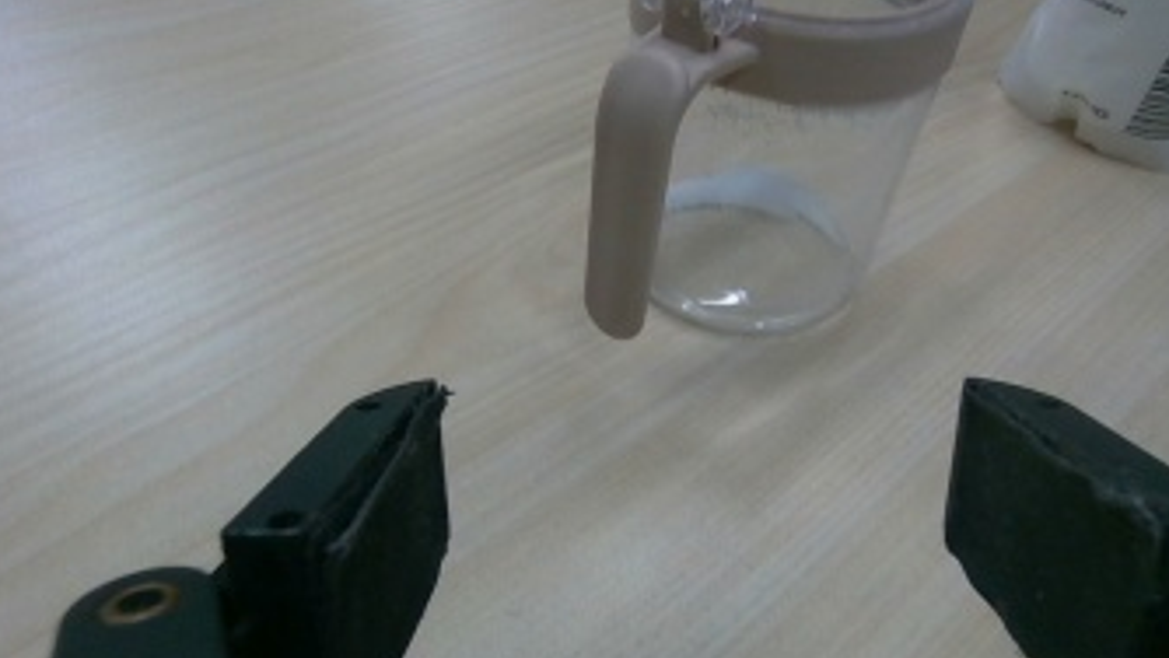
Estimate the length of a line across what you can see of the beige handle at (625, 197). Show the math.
True span: about 6.0 cm
Edges: (585, 293), (690, 45)
Span in the image = sqrt((690 - 585)^2 + (293 - 45)^2) = 269 px
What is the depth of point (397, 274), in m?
0.231
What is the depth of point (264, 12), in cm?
33.6
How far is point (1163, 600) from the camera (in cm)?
6.7
